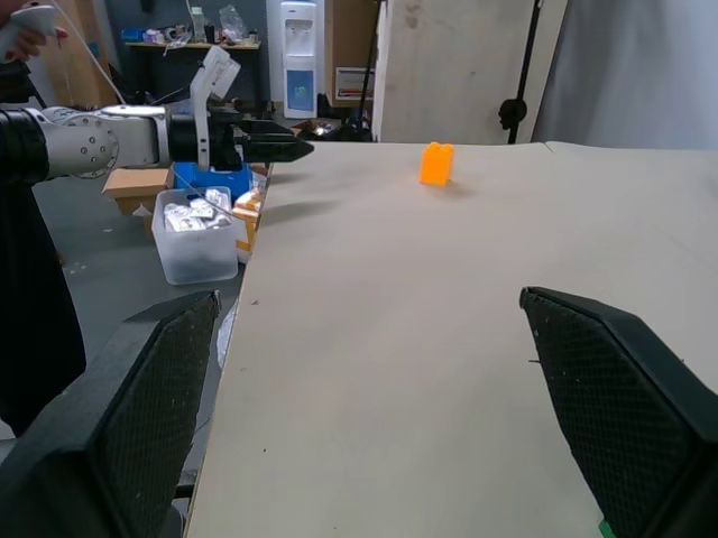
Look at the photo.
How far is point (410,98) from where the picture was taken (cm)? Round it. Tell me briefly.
About 118 cm from the camera.
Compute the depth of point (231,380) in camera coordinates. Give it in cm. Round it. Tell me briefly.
It's 25 cm away.
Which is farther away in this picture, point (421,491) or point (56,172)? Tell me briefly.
Point (56,172).
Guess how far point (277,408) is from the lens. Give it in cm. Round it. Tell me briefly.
23 cm or so.
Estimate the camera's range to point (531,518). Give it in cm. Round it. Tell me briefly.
It's roughly 18 cm from the lens.
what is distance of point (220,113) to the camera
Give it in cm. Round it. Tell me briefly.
It's roughly 43 cm from the lens.
